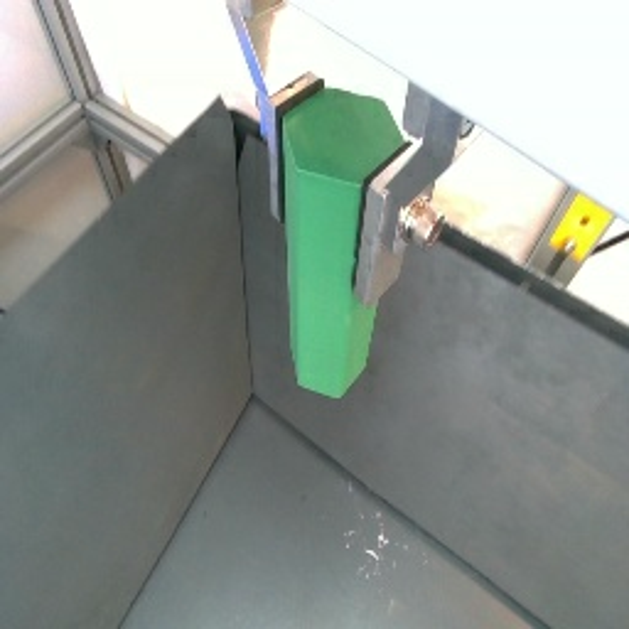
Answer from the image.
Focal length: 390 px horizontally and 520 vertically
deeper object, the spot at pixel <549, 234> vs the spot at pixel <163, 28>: The spot at pixel <163, 28>
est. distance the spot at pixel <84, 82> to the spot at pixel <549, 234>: 76.0 cm
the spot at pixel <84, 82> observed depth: 69.0 cm
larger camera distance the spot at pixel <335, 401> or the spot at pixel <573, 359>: The spot at pixel <335, 401>
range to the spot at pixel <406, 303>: 37.3 cm
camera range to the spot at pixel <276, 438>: 42.9 cm
